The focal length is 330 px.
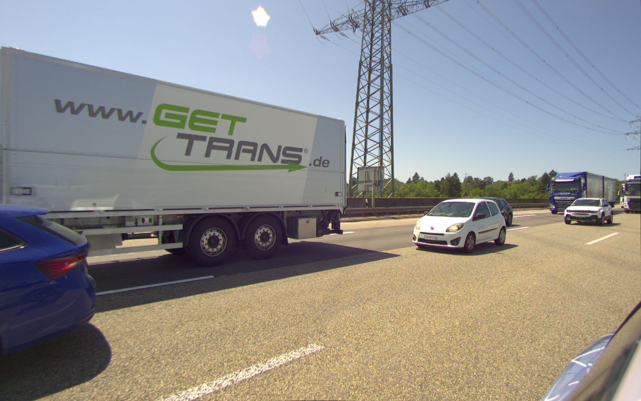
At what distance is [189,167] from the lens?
22.1 ft

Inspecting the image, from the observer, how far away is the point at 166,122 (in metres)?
6.44

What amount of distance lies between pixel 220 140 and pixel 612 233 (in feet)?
54.0

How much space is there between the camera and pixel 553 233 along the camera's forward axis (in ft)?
45.4

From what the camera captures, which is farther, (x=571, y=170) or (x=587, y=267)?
(x=571, y=170)

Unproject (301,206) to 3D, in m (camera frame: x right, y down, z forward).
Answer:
(-0.38, 0.25, 8.67)

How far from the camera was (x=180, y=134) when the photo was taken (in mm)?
6607

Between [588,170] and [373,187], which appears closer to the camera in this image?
[373,187]

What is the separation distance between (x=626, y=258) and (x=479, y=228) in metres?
3.29

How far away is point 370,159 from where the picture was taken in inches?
2556

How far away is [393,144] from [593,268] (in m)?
57.0

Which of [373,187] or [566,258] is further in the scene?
[373,187]

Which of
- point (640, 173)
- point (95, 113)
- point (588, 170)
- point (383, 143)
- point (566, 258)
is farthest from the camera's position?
point (383, 143)

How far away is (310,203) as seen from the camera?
879cm

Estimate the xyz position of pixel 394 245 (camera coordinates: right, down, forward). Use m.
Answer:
(2.42, 1.46, 10.27)

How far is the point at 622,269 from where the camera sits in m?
6.91

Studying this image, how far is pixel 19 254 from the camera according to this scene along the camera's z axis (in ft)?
9.01

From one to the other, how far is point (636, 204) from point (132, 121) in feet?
149

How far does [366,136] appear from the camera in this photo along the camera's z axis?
59.6 m

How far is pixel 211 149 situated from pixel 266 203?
1.77 m

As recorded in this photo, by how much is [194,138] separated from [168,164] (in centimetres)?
73

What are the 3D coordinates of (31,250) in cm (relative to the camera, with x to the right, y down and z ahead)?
(-242, 44, 281)

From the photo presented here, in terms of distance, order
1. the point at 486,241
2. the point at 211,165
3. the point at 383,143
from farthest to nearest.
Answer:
the point at 383,143
the point at 486,241
the point at 211,165
